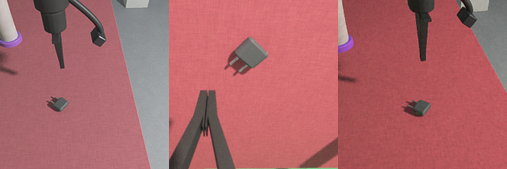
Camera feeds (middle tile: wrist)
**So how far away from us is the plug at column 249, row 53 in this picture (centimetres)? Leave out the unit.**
20.3

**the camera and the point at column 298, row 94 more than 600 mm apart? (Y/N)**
N

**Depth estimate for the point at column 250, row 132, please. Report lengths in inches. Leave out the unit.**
14.0

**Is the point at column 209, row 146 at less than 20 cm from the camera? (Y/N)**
N

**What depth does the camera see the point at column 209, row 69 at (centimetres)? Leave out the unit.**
22.3

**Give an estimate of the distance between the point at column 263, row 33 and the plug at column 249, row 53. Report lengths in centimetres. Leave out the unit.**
3.3

